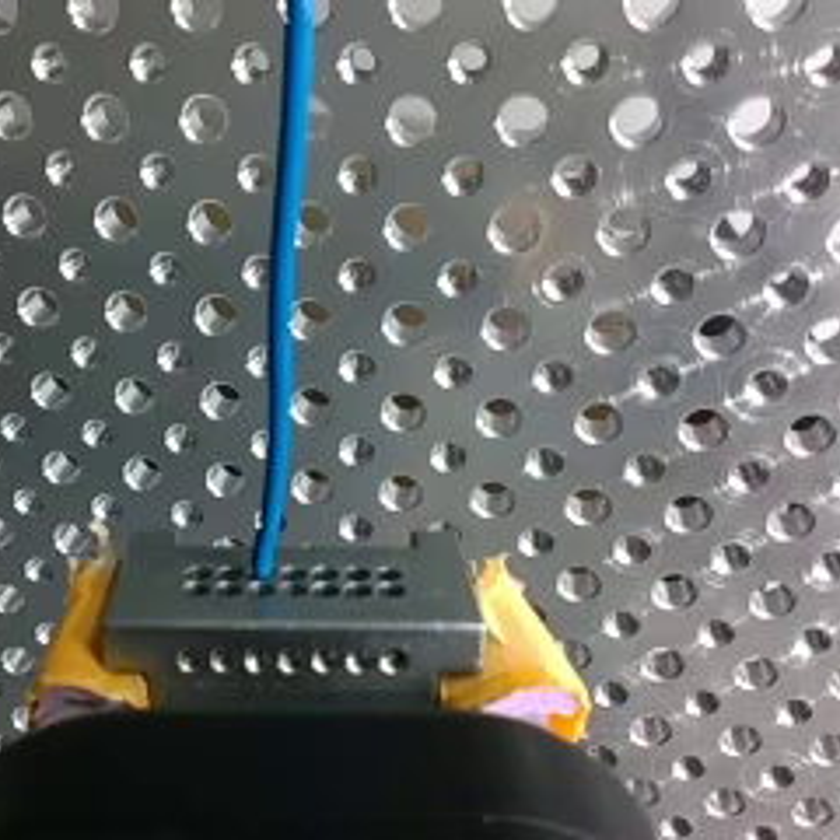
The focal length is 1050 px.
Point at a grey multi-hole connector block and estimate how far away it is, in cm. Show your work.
Position in the image: (341, 635)
Edge pixels: (106, 620), (481, 624)
Apparent span = sqrt((481 - 106)**2 + (624 - 620)**2) = 375 px
True span ~ 4.0 cm
Distance = focal length * true span / apparent span = 1050 * 4.0 / 375 = 11.2 cm
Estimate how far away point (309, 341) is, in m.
0.221
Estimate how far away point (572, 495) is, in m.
0.226
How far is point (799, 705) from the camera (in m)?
0.244
